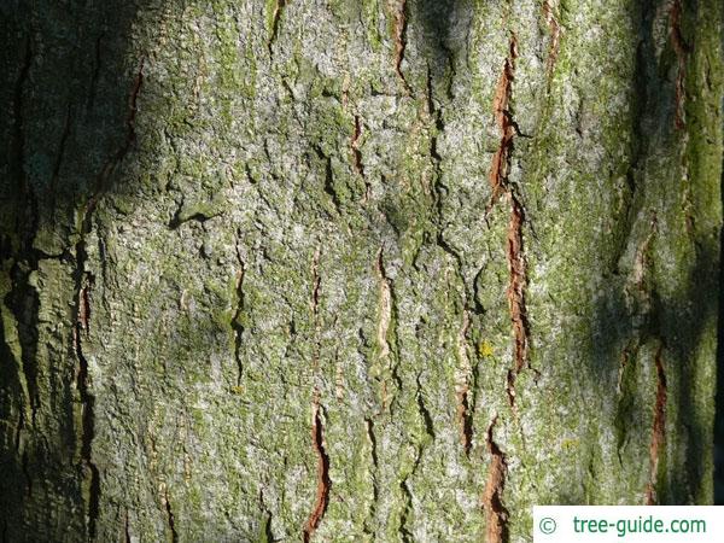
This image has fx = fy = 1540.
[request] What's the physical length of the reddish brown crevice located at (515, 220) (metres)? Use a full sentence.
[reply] At full length, the reddish brown crevice located at (515, 220) measures close to 0.195 metres.
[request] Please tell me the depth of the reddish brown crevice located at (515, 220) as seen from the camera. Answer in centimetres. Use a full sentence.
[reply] Looking through the camera, the reddish brown crevice located at (515, 220) is about 82.2 centimetres away.
